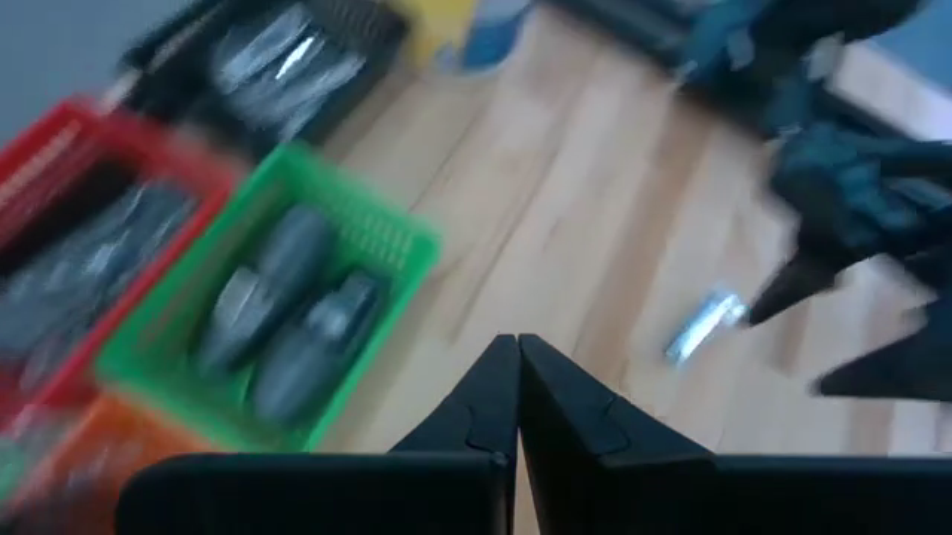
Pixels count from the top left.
The photo places the green plastic basket near column 388, row 244 at a depth of 30.6cm.
Relative to the camera, the red basket near column 78, row 135 sits at a depth of 26.9cm.
In reality, the green plastic basket near column 388, row 244 is 11.3cm wide.
